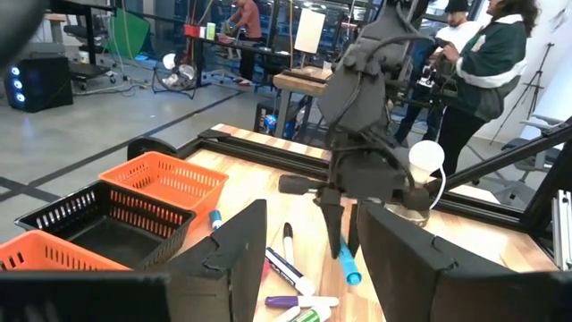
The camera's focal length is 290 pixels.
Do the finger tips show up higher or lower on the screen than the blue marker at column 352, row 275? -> Higher.
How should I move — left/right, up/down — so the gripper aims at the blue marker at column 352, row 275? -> Right by 7cm, then down by 18cm.
